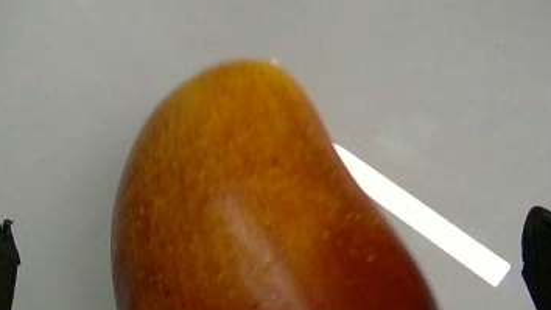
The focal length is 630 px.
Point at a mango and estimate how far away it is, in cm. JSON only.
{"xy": [273, 278], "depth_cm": 10.9}
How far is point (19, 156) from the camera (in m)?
0.209
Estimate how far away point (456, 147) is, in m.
0.178
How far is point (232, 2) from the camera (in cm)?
22.7
